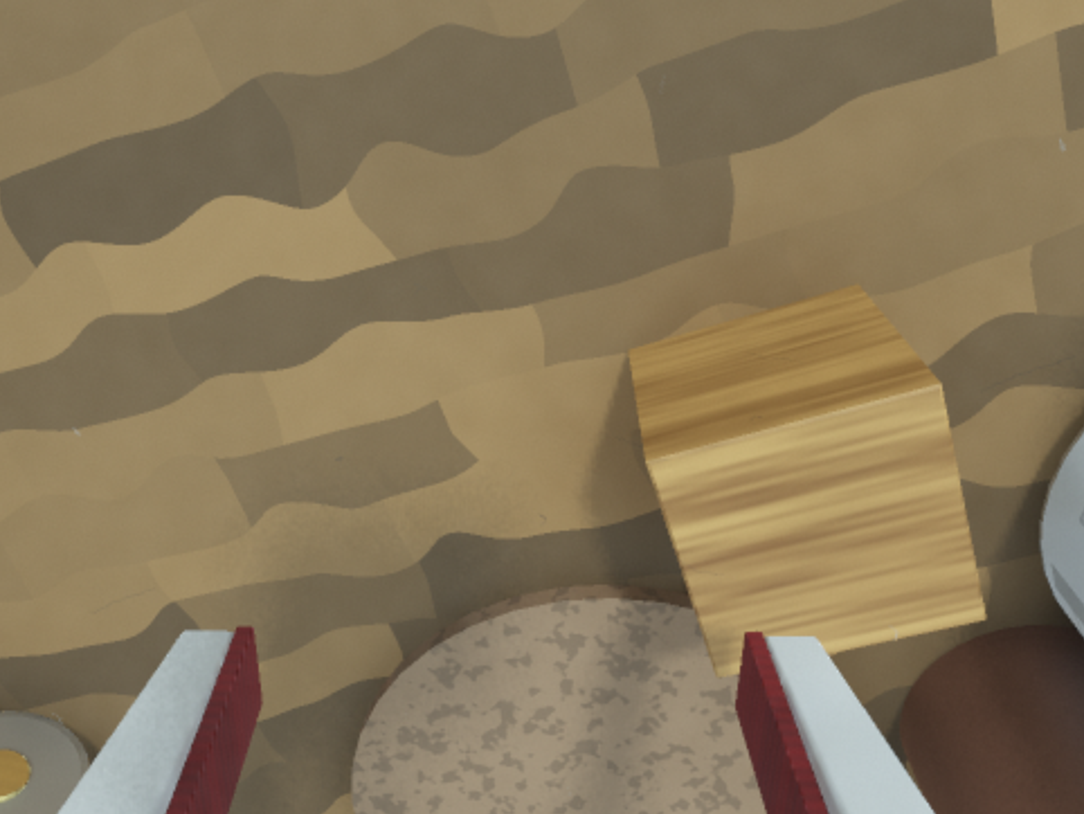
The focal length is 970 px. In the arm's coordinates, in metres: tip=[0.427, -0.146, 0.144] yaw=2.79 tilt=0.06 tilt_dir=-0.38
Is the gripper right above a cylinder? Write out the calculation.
Cylinder: at (1051, 767)
Where the gripper would land: (519, 423)
Offset right in the image ≈ 0.082 m
Offset up in the image ≈ -0.039 m
Image right, in the arm's axes = (cos(yaw), sin(yaw)) = (cos(2.79), sin(2.79)) = (-0.939, 0.344)
Image up, in the arm's axes = (-sin(yaw), cos(yaw)) = (-0.344, -0.939)
Move = offset right · image right + offset up · image up = 0.082 · (-0.939, 0.344) + (-0.039) · (-0.344, -0.939) = (-0.064, 0.065) m
Target = tip + move = (0.427, -0.146) + (-0.064, 0.065) = (0.363, -0.081) m
Length of the move = √((-0.064)² + 0.065²) = 0.091 m
Lined up (within 0.02 m)? 0.091 ≥ 0.02, so no
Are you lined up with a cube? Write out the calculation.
Cube: at (806, 477)
Where the gripper would land: (519, 423)
Offset right in the image ≈ 0.037 m
Offset up in the image ≈ 0.013 m, ignoring height (the point only appears below the landing spot because of the viewpoint)
Image right, in the arm's axes = (cos(yaw), sin(yaw)) = (cos(2.79), sin(2.79)) = (-0.939, 0.344)
Image up, in the arm's axes = (-sin(yaw), cos(yaw)) = (-0.344, -0.939)
Move = offset right · image right + offset up · image up = 0.037 · (-0.939, 0.344) + 0.013 · (-0.344, -0.939) = (-0.039, 0.001) m
Target = tip + move = (0.427, -0.146) + (-0.039, 0.001) = (0.388, -0.145) m
Length of the move = √((-0.039)² + 0.001²) = 0.039 m
Lined up (within 0.02 m)? 0.039 ≥ 0.02, so no
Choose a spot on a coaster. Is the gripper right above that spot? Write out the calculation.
Coaster: at (563, 752)
Where the gripper would land: (519, 423)
Offset right in the image ≈ 0.009 m
Offset up in the image ≈ -0.068 m
Image right, in the arm's axes = (cos(yaw), sin(yaw)) = (cos(2.79), sin(2.79)) = (-0.939, 0.344)
Image up, in the arm's axes = (-sin(yaw), cos(yaw)) = (-0.344, -0.939)
Move = offset right · image right + offset up · image up = 0.009 · (-0.939, 0.344) + (-0.068) · (-0.344, -0.939) = (0.015, 0.067) m
Target = tip + move = (0.427, -0.146) + (0.015, 0.067) = (0.442, -0.079) m
Length of the move = √(0.015² + 0.067²) = 0.069 m
Lined up (within 0.02 m)? 0.069 ≥ 0.02, so no
